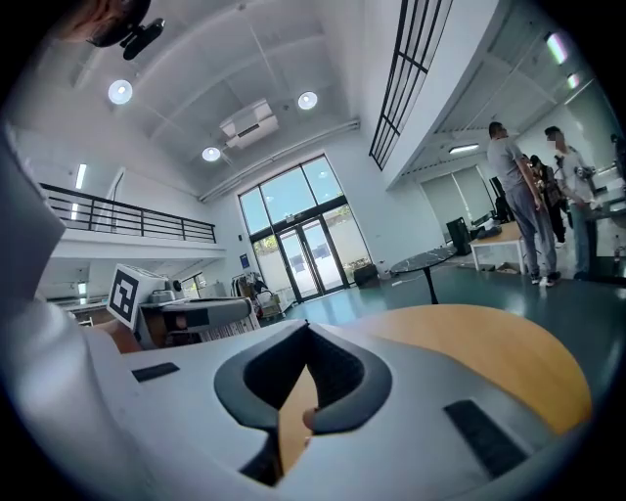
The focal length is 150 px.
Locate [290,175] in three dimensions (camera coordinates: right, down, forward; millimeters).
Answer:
(-630, -2327, 4157)

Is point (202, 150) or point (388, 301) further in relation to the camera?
point (202, 150)

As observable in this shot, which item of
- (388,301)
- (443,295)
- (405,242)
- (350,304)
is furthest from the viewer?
(405,242)

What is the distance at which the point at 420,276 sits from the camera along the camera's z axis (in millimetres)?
2557

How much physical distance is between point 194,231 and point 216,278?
1665mm

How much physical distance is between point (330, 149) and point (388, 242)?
3065 mm

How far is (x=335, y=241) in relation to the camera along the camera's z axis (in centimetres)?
395.7

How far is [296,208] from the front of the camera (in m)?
4.125

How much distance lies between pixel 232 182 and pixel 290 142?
2.105 m

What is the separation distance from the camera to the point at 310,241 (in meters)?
4.103

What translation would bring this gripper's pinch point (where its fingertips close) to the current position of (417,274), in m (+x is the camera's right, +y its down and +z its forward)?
(2.225, 0.410, 2.611)

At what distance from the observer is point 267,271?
428.5 cm

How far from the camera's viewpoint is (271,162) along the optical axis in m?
3.978

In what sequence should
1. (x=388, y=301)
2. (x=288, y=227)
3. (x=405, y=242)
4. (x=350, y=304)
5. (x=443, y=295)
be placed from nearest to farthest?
(x=443, y=295) < (x=388, y=301) < (x=350, y=304) < (x=405, y=242) < (x=288, y=227)

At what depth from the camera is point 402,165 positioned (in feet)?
7.698

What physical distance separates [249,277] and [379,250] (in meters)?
3.443

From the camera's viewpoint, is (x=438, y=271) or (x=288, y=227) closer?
(x=438, y=271)

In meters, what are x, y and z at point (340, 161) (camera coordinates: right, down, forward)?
(0.804, -2.507, 3.681)

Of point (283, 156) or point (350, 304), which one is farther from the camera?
point (283, 156)

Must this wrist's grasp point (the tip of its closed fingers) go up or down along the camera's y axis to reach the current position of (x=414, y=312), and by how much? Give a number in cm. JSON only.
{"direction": "down", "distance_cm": 19.0}

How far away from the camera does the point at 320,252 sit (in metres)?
4.053

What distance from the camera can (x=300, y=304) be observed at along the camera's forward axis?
12.634 feet

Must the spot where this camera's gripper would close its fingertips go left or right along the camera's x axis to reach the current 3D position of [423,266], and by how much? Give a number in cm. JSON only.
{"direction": "right", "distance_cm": 99.2}

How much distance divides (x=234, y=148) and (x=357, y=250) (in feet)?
14.964

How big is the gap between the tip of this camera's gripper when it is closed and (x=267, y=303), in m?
3.525

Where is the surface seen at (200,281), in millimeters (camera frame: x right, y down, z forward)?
(-3959, 1022, 4470)

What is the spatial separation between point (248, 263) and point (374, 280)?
3417 millimetres
